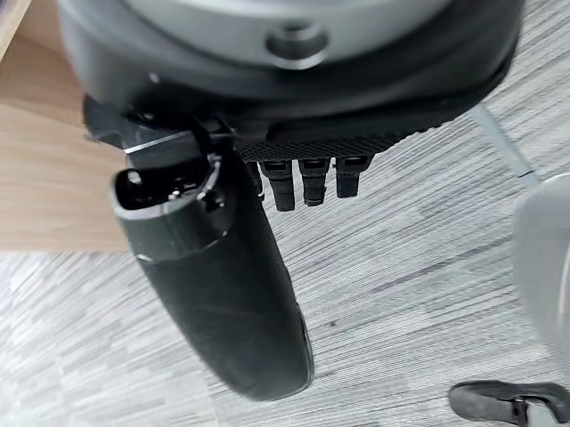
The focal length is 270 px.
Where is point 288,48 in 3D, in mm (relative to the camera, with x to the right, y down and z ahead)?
(1, -28, 43)

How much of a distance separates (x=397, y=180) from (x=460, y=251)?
7.56 inches

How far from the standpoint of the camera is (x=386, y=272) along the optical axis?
23.74 inches

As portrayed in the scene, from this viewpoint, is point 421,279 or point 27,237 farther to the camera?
point 27,237

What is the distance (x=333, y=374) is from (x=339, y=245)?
31.2 cm

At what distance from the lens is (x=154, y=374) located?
1005 mm

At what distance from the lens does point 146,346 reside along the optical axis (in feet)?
3.41

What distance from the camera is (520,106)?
505 mm

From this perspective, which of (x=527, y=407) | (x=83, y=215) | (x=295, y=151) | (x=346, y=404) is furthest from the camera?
(x=83, y=215)

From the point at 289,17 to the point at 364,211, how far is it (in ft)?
2.06

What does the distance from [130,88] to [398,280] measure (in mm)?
627

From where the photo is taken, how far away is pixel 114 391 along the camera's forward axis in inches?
44.83

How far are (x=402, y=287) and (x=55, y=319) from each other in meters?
1.79

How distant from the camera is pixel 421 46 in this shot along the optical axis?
0.04 metres

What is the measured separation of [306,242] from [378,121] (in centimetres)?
66.0

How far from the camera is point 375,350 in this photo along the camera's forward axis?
23.90 inches

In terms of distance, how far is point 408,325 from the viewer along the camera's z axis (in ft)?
1.89

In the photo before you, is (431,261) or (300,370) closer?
(300,370)

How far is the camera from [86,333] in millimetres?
1290

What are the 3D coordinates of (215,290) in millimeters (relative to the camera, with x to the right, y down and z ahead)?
(-16, 16, 64)

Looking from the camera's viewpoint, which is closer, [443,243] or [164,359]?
[443,243]

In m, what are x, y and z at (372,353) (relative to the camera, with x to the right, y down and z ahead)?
(0.201, 0.296, 0.610)

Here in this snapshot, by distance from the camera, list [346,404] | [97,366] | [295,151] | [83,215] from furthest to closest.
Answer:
[97,366], [83,215], [346,404], [295,151]
